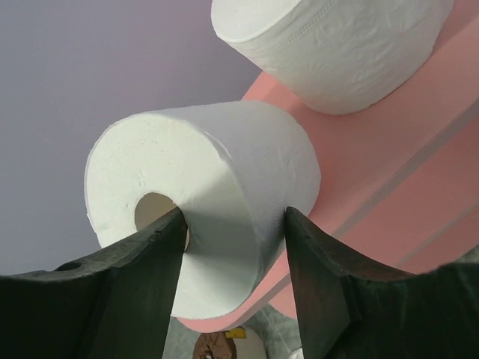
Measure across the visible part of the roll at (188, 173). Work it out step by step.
True span ~ 9.0 cm
Opposite edges: (130, 116), (275, 258)
Span in the image = sqrt((275 - 130)**2 + (258 - 116)**2) = 203 px
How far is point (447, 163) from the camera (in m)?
0.310
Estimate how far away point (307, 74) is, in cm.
17.9
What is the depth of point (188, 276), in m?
0.145
